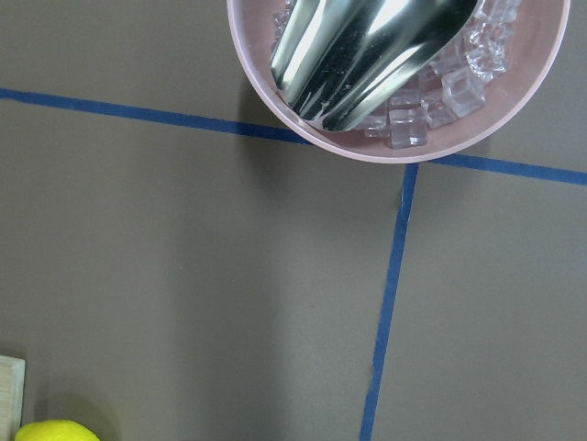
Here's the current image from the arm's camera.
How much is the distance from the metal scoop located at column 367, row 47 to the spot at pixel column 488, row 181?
Roughly 6.1 in.
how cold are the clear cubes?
Can't tell their temperature from a photo.
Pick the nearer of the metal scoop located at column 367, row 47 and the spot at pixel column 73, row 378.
The metal scoop located at column 367, row 47, it seems.
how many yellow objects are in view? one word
One
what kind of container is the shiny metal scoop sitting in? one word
Bowl
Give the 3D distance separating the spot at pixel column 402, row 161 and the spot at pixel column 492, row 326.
It comes to 7.4 in.
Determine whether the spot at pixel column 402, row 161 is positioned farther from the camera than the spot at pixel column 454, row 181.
No
